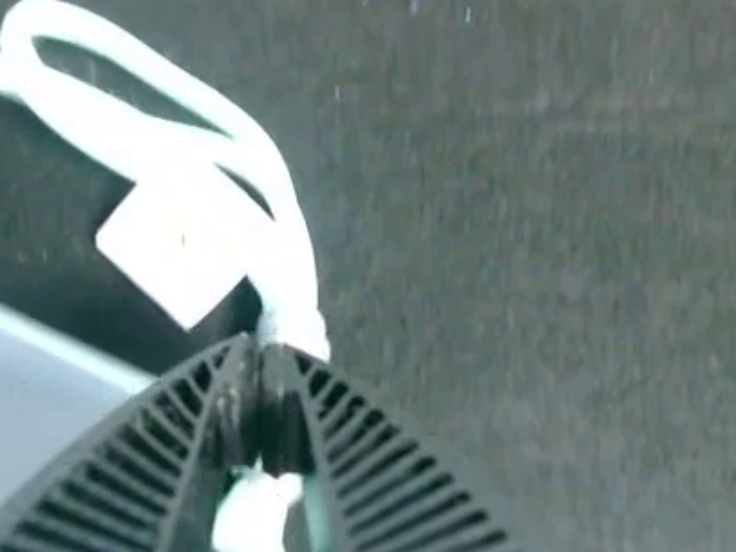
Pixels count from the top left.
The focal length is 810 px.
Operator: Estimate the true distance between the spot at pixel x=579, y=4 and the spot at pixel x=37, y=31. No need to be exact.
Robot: 14 centimeters
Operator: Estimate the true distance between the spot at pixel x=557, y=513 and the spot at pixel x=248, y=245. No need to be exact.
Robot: 9 centimeters
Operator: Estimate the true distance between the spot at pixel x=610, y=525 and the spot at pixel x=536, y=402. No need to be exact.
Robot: 3 centimeters
